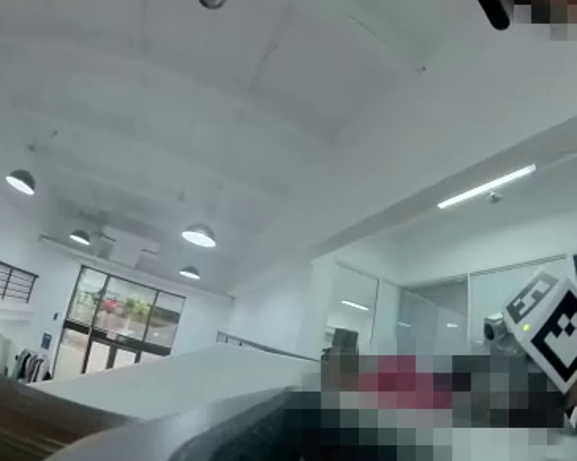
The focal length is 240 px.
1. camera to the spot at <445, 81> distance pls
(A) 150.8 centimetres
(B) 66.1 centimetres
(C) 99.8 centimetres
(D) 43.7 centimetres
A
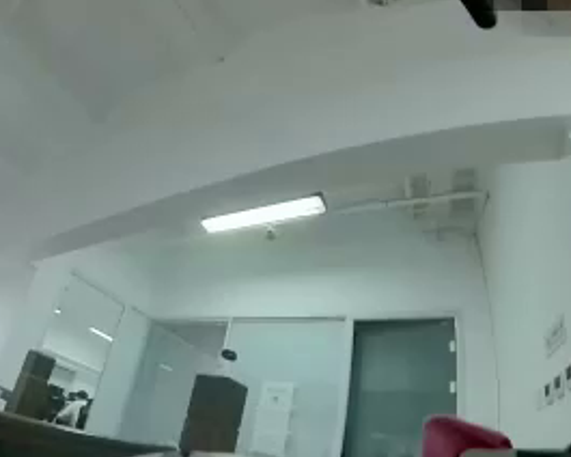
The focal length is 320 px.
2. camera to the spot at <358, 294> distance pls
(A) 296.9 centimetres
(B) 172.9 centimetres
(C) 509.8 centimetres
A
